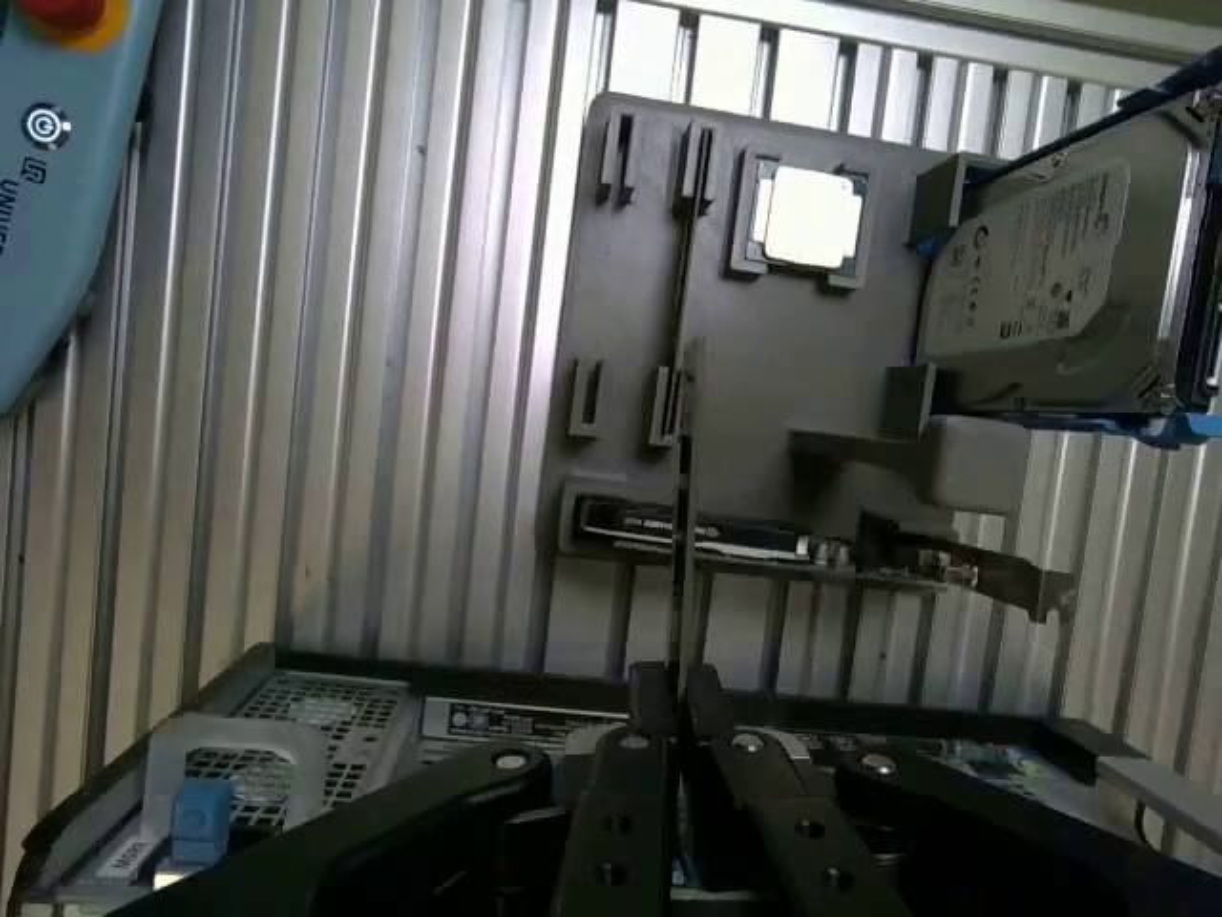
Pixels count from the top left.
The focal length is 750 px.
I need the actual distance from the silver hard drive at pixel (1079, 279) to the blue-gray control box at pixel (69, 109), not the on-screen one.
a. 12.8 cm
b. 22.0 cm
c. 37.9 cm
c. 37.9 cm
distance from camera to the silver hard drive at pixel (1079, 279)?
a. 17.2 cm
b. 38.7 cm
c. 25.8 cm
c. 25.8 cm
